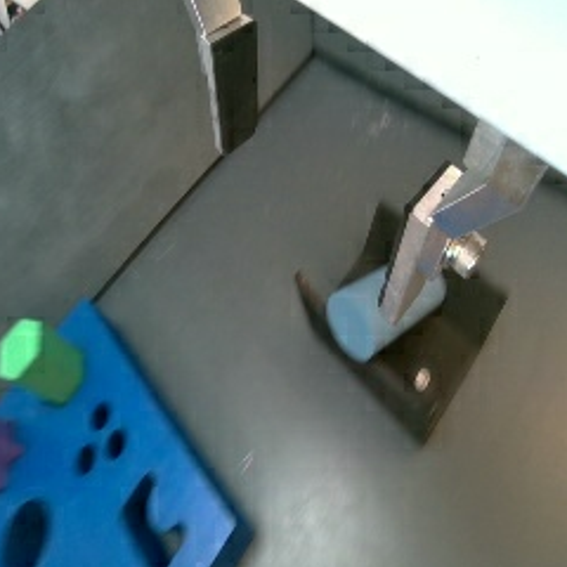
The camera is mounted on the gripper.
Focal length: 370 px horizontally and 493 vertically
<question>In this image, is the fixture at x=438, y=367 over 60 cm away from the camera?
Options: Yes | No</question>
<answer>No</answer>
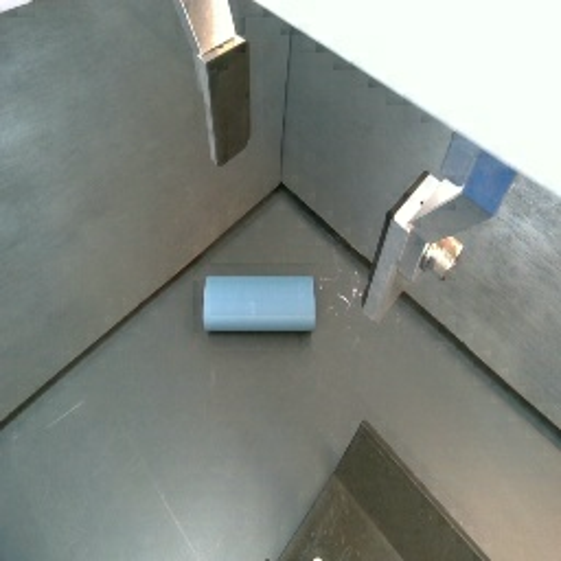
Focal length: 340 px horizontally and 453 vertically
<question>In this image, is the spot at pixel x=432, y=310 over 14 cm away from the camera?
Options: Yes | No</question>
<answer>Yes</answer>
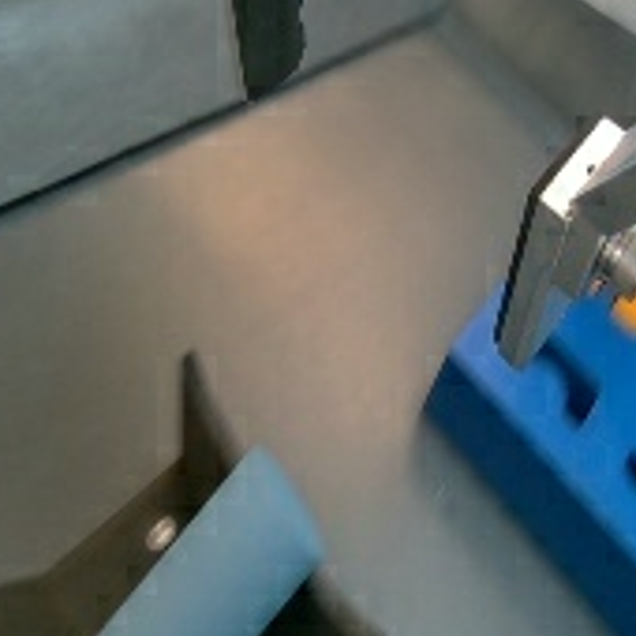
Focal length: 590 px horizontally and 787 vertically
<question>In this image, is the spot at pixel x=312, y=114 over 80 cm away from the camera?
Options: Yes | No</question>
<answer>No</answer>
